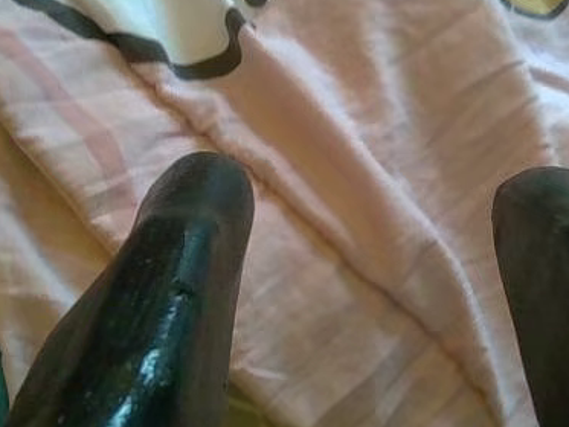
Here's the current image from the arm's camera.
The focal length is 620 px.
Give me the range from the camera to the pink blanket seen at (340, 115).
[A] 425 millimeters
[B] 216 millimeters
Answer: B
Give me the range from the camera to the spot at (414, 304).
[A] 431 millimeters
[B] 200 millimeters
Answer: B
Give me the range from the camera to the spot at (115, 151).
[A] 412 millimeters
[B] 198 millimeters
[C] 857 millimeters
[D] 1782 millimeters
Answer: B
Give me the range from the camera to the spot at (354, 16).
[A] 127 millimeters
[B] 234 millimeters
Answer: B
